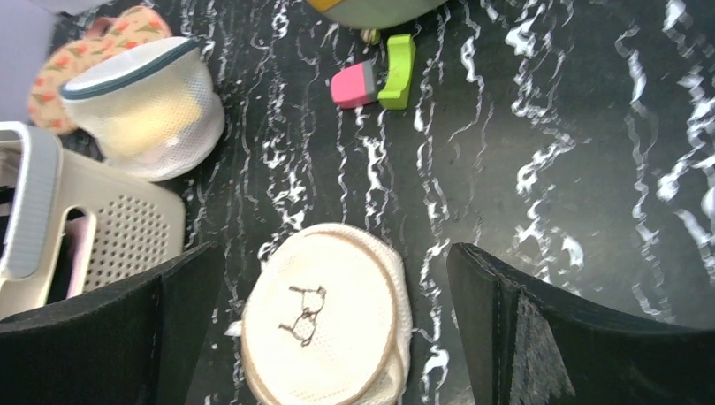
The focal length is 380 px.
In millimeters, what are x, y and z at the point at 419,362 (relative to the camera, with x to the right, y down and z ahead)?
(56, 146, 348)

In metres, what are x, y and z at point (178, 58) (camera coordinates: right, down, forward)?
(-0.204, -0.164, 0.434)

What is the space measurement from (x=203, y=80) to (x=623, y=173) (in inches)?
17.85

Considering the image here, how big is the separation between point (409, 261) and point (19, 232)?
336mm

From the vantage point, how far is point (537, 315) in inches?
3.16

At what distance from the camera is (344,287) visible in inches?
14.00

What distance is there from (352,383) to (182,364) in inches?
9.66

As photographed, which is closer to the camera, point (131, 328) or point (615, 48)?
point (131, 328)

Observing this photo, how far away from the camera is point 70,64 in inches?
25.36

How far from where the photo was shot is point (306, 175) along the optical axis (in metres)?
0.45

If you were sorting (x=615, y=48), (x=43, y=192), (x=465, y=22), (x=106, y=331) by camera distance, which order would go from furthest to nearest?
(x=465, y=22), (x=615, y=48), (x=43, y=192), (x=106, y=331)

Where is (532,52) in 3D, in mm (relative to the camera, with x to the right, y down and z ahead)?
(174, -149, 381)

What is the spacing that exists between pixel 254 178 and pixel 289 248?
136 millimetres

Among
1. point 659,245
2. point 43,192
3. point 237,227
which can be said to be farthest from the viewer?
point 237,227

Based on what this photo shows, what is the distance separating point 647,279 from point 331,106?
351 mm

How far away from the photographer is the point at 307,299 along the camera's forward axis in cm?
36.3

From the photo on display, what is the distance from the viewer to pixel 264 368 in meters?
0.36

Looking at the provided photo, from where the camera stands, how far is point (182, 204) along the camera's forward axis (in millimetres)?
486

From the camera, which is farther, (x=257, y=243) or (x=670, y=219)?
(x=257, y=243)

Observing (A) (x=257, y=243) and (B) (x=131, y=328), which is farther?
(A) (x=257, y=243)

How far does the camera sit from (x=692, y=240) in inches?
11.60

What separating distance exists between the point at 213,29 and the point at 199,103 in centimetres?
19.1

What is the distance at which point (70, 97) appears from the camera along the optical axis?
0.42 m
